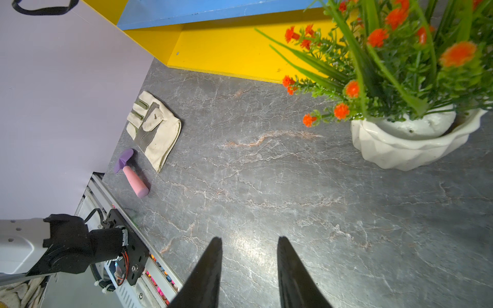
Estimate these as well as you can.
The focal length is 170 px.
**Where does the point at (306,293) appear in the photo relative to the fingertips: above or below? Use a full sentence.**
In the photo, the point at (306,293) is below the fingertips.

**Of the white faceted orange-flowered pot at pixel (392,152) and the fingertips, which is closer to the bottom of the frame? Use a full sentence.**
The fingertips are nearer the bottom of the frame than the white faceted orange-flowered pot at pixel (392,152).

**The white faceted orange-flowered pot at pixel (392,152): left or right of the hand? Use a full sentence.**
Compared with the jaws, the white faceted orange-flowered pot at pixel (392,152) is off to the right.

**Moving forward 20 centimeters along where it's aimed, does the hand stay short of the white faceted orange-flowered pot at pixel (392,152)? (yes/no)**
No.

